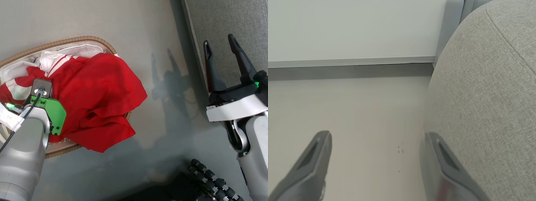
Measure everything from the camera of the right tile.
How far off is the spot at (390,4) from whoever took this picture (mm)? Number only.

555

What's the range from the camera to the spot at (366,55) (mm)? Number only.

636

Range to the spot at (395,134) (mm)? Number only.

555

